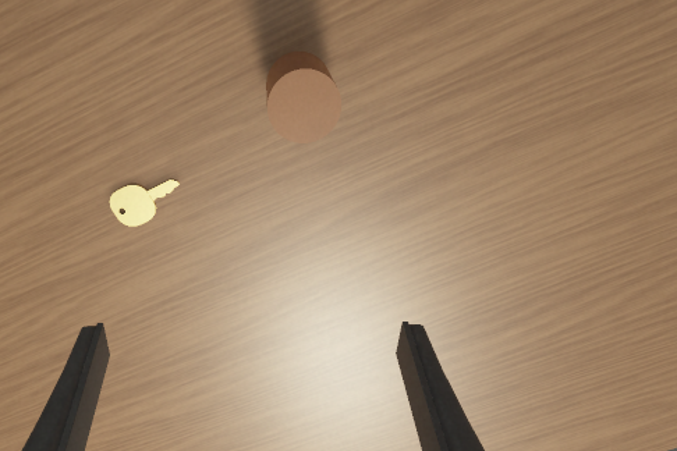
<question>What's the straight-line gap from fingertip to point <99, 114> in cm?</question>
<answer>23.4 cm away.</answer>
<question>Is the key sitting left or right of the fingertips?</question>
<answer>I'm going with left.</answer>
<question>How far is it, along the gripper's heading, from the fingertips to the key in cm?</question>
<answer>20.4 cm ahead.</answer>
